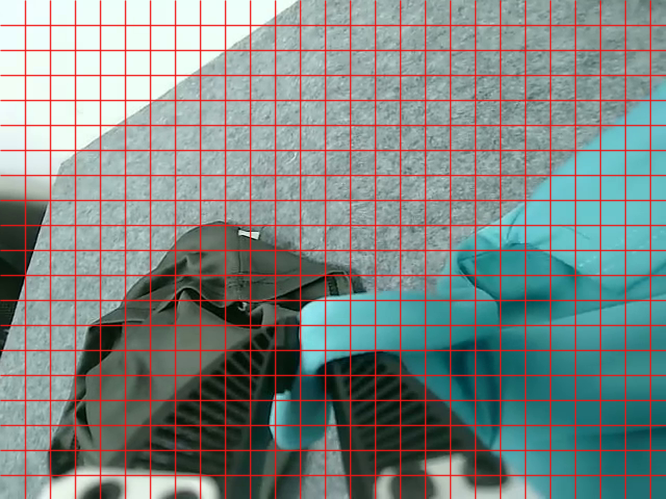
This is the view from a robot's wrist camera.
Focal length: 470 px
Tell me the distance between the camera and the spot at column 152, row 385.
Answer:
24.2 centimeters
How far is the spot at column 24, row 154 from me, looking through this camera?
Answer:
58.0 centimeters
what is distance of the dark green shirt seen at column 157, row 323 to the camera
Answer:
26.8 centimeters
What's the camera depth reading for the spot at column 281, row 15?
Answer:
43.8 centimeters
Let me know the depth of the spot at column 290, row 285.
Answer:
25.3 centimeters
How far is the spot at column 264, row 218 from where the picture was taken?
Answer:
31.8 centimeters
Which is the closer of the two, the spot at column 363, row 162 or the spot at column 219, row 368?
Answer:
the spot at column 219, row 368
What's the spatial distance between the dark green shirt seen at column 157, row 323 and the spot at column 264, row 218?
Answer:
9.7 centimeters
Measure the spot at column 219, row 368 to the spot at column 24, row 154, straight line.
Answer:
61.0 centimeters
